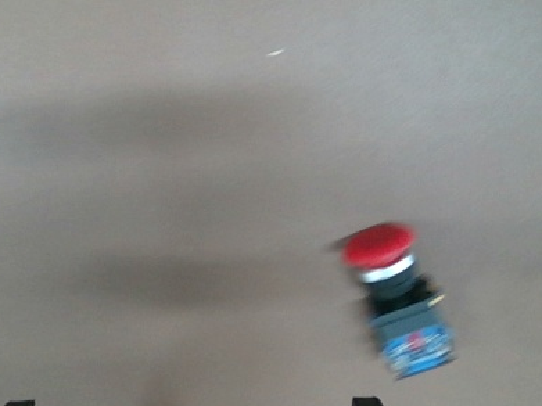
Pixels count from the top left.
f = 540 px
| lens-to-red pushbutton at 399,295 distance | 28.9 cm |
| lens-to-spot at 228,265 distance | 31.5 cm |
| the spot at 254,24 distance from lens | 29.0 cm |
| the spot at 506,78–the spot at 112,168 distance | 22.1 cm |
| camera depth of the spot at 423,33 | 29.0 cm |
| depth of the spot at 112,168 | 30.6 cm |
